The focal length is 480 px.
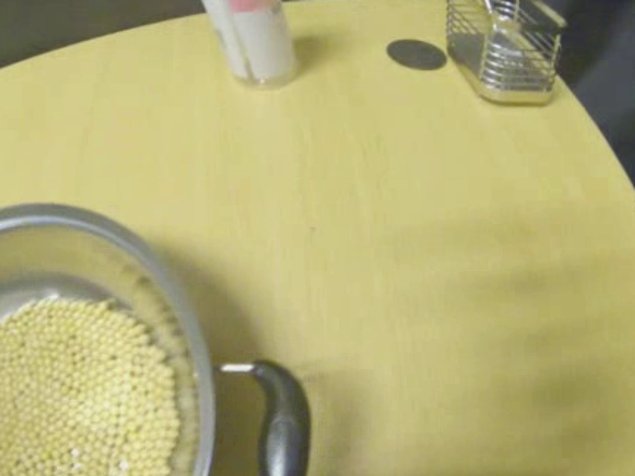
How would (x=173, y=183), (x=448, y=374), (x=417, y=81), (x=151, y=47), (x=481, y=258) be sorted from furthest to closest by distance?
(x=151, y=47), (x=417, y=81), (x=173, y=183), (x=481, y=258), (x=448, y=374)

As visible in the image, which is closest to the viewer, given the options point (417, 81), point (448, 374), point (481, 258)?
point (448, 374)

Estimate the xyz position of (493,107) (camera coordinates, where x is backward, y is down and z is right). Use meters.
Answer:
(-0.371, -0.128, 0.157)

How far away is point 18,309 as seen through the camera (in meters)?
0.284

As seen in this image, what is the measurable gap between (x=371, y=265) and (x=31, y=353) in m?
0.241

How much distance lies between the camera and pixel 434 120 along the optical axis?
0.364m

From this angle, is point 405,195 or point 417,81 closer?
point 405,195

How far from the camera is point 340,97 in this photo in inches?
15.15

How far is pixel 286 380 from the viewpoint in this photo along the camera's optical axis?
18.9 cm

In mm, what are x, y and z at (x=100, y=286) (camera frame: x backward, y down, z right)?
(-277, 34, -139)

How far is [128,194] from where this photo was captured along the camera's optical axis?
1.129ft

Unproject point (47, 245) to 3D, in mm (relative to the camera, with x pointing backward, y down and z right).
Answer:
(-259, 1, -167)

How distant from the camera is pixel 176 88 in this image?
41.2cm

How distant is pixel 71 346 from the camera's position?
27.2 cm

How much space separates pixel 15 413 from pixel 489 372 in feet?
1.015

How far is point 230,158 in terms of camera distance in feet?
1.165

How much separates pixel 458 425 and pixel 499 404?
2.9 cm

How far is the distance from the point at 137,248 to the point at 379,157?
19.8cm

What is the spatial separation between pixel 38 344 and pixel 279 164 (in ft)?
0.755

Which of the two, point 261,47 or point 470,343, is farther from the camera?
point 261,47

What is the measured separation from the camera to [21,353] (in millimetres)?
268

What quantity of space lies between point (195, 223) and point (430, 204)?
0.166m

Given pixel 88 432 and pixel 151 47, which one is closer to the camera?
pixel 88 432
